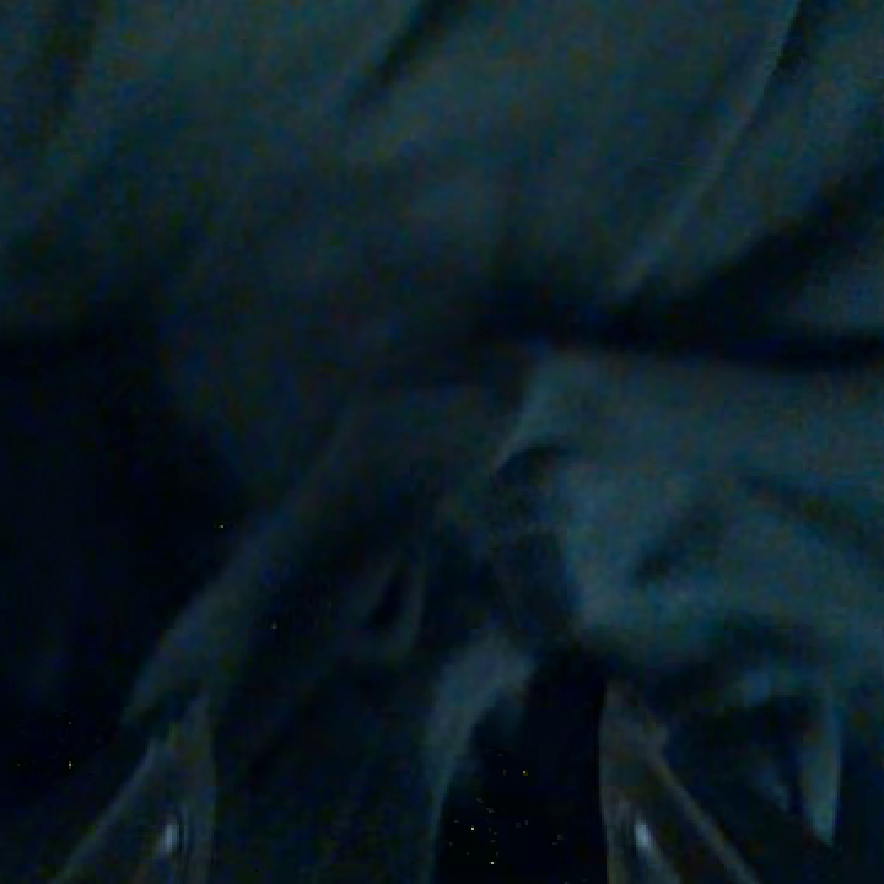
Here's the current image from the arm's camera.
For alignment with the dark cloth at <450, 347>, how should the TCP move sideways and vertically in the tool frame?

Adjust 0.3in to the right and 1.0in up.

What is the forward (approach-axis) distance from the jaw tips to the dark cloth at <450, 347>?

Something like 2.5in.

